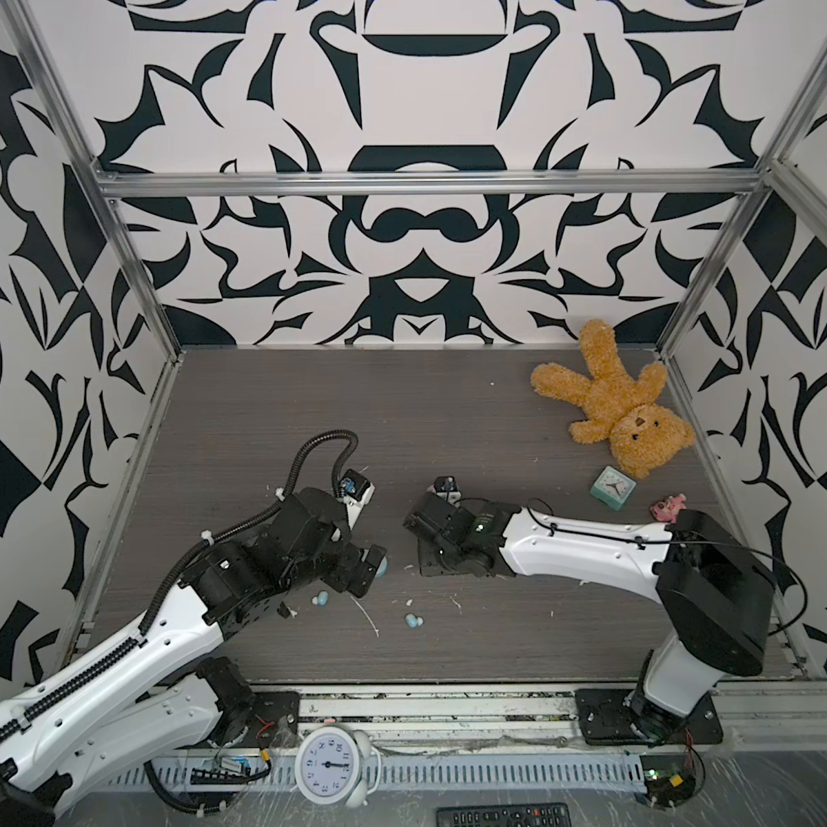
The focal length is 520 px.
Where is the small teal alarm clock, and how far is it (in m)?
(611, 485), 0.991 m
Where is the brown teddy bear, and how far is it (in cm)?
(646, 435), 98.1 cm
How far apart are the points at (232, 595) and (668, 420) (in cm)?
83.7
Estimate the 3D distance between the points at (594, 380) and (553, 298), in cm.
22.0
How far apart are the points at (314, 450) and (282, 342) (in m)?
0.779
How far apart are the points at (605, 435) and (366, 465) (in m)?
0.484
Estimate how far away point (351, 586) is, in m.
0.682
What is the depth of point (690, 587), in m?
0.447
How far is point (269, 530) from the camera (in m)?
0.567
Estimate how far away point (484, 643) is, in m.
0.835
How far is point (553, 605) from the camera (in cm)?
86.6
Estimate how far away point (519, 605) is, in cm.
86.8
